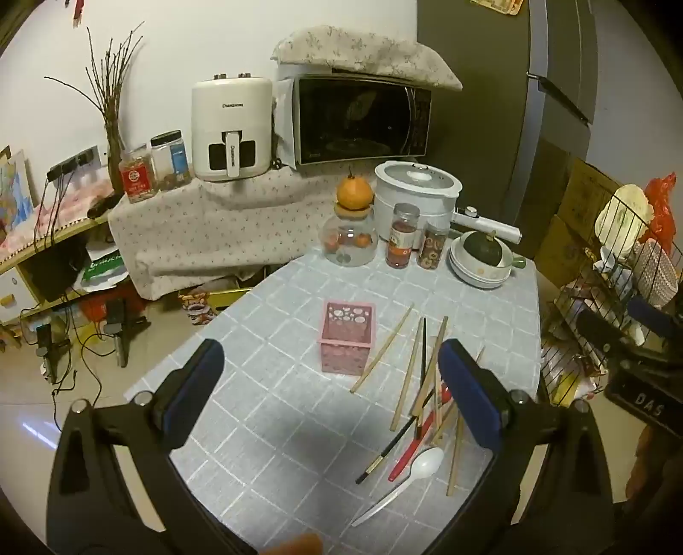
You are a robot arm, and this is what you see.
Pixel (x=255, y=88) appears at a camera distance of 53.4 cm.
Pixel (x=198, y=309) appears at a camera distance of 70.9 cm.
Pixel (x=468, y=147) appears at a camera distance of 78.0 cm.
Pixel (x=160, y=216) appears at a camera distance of 59.5 cm.
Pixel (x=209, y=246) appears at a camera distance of 69.3 cm.
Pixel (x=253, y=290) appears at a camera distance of 53.6 cm.
